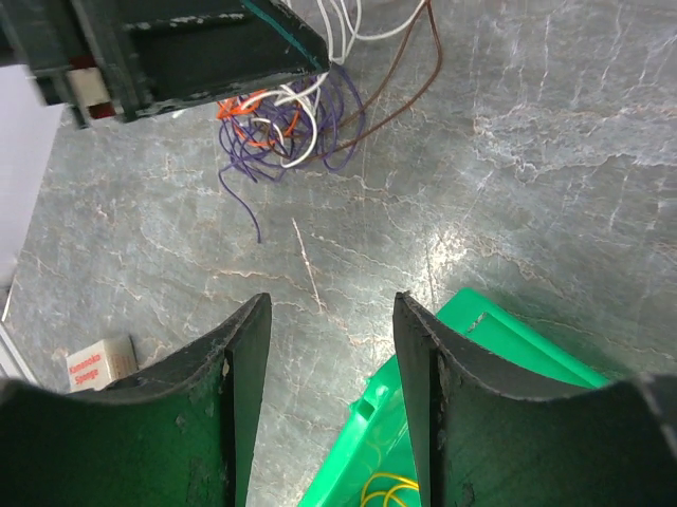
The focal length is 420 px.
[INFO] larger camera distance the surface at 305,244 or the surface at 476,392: The surface at 305,244
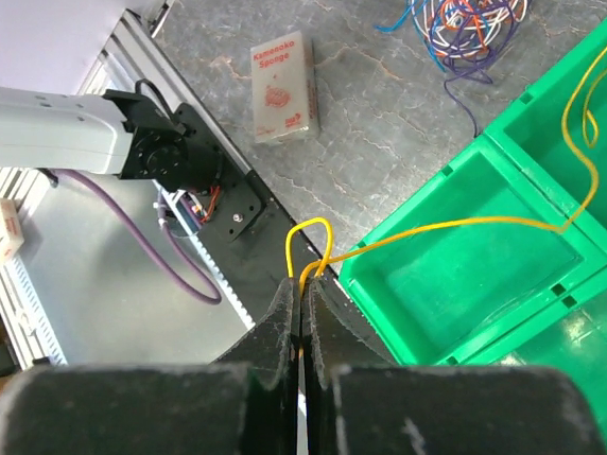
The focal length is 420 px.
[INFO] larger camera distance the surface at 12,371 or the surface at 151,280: The surface at 12,371
